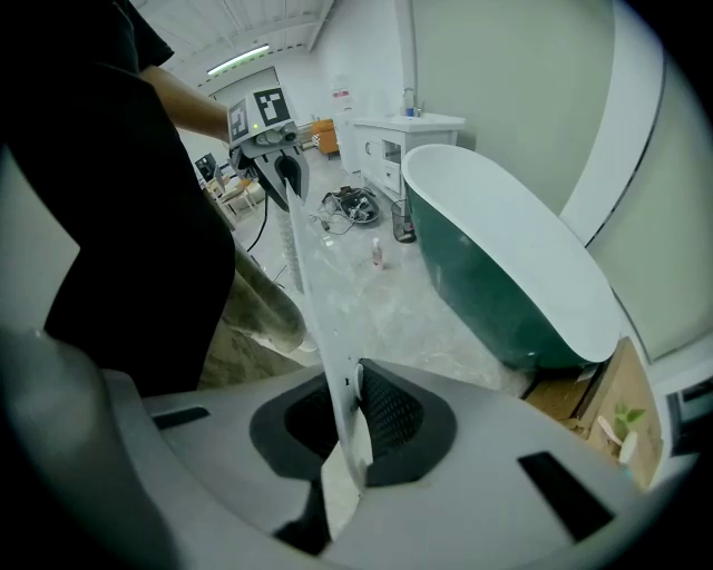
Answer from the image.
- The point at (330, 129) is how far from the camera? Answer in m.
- 2.50 m
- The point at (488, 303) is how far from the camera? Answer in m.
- 0.65 m
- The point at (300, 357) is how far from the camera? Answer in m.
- 0.97 m
